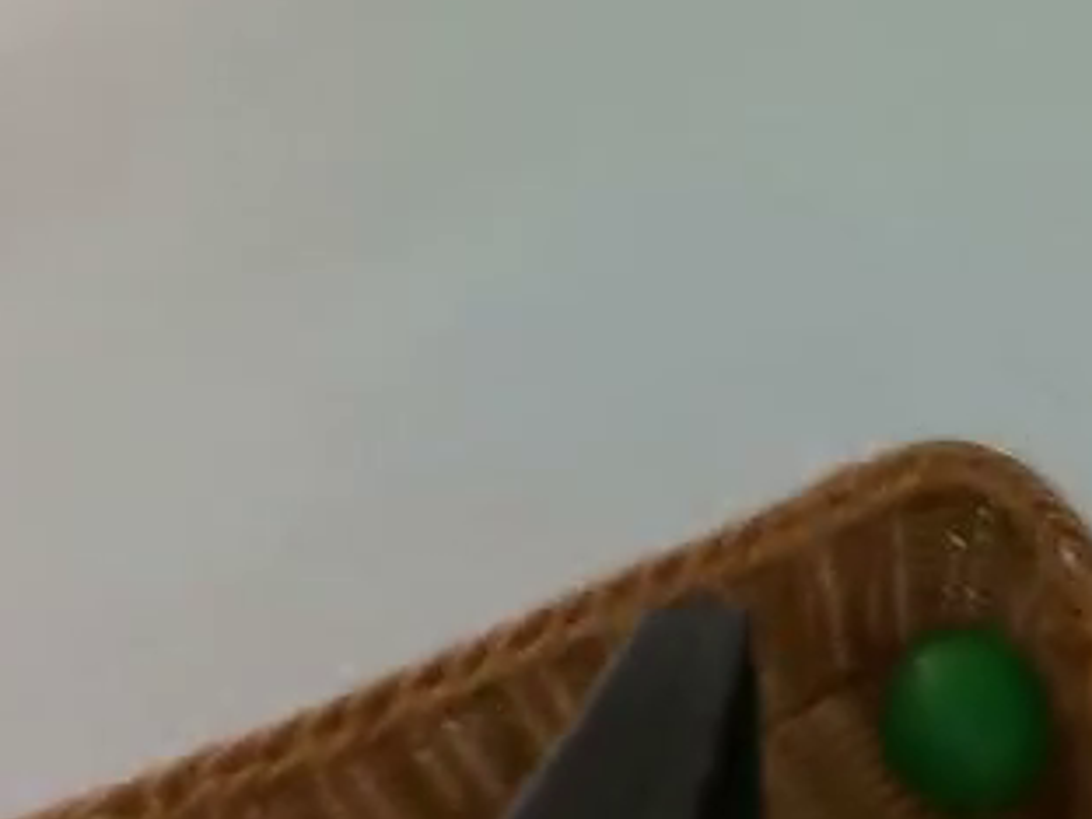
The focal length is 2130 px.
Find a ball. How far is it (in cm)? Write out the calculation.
Location: (960, 715)
Edge pixels: (949, 630), (980, 816)
Span in the image = √((980 - 949)² + (816 - 630)²) = 189 px
Physical span ≈ 4.6 cm
Distance = focal length × physical span / span in the image = 2130 × 4.6 / 189 = 51.8 cm
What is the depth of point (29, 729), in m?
0.551
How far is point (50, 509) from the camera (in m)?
0.594
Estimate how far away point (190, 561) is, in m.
0.585
